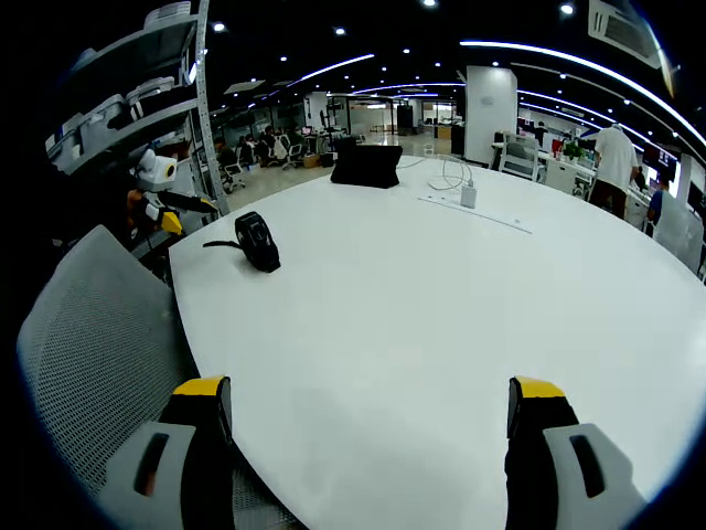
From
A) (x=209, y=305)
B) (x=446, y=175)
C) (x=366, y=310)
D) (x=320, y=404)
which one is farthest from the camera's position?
(x=446, y=175)

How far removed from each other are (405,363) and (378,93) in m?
6.916

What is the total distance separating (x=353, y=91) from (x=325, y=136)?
6.702ft

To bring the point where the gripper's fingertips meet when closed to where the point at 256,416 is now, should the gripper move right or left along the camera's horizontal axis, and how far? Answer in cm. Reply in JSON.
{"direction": "left", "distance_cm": 10.3}

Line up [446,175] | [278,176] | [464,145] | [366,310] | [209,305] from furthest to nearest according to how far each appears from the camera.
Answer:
[464,145] → [278,176] → [446,175] → [209,305] → [366,310]

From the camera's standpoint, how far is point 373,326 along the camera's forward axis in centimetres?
25.7

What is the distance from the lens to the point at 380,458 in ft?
0.464

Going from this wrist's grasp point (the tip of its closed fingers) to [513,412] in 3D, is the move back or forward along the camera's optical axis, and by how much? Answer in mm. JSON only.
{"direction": "back", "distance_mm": 52}

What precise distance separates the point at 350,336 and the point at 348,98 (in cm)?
662.7

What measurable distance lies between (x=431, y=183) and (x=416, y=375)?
2.073ft

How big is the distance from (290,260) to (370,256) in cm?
13.4

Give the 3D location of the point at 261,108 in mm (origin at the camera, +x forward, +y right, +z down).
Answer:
(4846, -2754, -4432)

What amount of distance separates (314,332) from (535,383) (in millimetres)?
223

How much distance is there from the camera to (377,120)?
17.325ft

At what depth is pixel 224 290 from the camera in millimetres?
329

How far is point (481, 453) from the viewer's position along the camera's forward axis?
0.130m

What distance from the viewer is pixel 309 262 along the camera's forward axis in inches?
14.60

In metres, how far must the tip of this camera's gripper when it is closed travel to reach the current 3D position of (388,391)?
0.084

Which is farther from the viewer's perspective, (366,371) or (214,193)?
(214,193)

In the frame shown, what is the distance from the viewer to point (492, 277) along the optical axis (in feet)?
1.002

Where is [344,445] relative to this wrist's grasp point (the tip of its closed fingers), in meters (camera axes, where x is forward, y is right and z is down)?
(0.027, -0.019, 0.081)

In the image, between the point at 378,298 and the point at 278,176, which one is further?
the point at 278,176

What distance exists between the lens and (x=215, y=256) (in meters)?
0.422

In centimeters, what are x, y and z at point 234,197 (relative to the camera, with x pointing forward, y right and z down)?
(356.9, -227.5, -131.0)

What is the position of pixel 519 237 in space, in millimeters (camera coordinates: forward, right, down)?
(393, 313, -66)

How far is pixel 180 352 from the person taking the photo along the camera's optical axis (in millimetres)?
247

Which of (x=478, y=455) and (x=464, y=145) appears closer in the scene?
(x=478, y=455)
